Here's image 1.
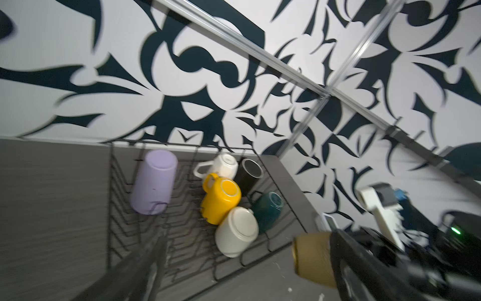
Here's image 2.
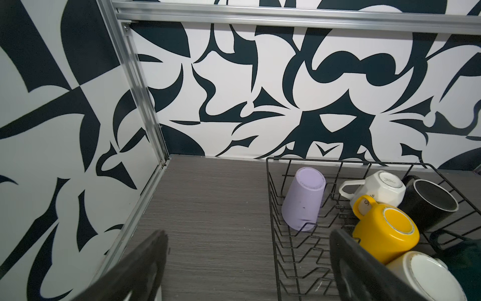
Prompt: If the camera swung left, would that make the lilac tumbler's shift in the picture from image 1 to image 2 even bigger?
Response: Yes.

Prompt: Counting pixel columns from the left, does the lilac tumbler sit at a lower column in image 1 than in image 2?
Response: Yes.

